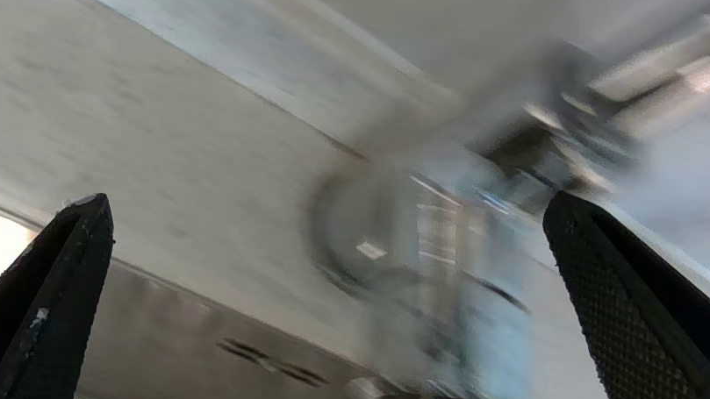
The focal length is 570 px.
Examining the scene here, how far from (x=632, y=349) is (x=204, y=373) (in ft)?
0.801

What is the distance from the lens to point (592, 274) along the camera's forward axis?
0.112 metres

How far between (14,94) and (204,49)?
0.083 meters

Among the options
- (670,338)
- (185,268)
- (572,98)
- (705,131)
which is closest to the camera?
(670,338)

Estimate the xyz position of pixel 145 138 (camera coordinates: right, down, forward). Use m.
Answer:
(-0.088, -0.025, 0.231)

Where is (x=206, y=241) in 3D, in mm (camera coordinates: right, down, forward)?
(-63, 18, 234)

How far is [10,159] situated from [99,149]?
33 millimetres

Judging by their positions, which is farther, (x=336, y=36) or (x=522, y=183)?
(x=336, y=36)

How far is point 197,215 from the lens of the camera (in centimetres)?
23.5

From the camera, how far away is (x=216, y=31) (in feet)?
0.816

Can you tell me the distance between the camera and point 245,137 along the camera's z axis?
265 millimetres

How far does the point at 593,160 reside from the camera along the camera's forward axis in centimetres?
17.1

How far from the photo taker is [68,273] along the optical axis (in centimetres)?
9.1

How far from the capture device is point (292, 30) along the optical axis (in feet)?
0.828

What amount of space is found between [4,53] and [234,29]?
93 millimetres

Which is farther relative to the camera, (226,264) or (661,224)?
(661,224)

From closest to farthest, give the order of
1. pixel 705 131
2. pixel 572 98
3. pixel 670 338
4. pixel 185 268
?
1. pixel 670 338
2. pixel 572 98
3. pixel 185 268
4. pixel 705 131

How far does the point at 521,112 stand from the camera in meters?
0.169

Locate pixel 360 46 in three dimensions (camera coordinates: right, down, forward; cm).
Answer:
(0.1, -6.7, 25.8)

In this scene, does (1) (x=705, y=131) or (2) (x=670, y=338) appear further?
(1) (x=705, y=131)

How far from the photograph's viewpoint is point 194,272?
225 mm

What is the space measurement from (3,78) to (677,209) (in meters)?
0.347

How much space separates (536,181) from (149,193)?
0.144 meters
